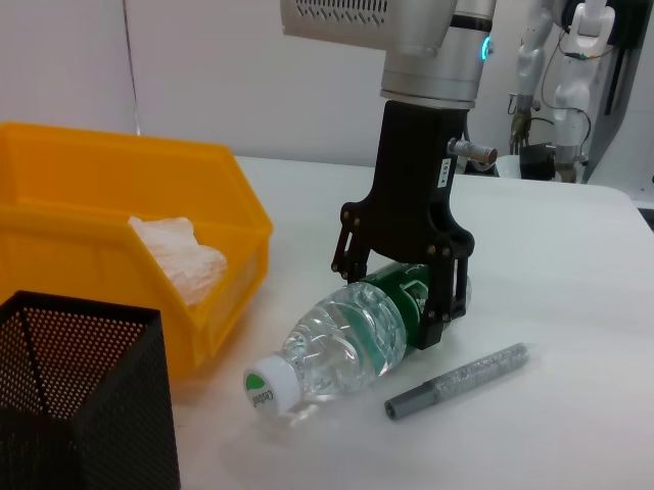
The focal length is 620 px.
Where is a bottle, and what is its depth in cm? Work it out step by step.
Position in the image: (337, 346)
Edges: (317, 302), (371, 382)
Apparent size = √((371 - 317)² + (382 - 302)²) = 97 px
True size ≈ 5.7 cm
Depth = focal length × true size / apparent size = 620 × 5.7 / 97 = 36.4 cm
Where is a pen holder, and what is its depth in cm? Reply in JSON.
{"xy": [82, 387], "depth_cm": 30.7}
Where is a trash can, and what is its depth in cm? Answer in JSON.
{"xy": [123, 183], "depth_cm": 47.2}
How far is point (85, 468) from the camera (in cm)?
22.7
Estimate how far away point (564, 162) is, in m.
1.842
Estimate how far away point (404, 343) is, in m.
0.386
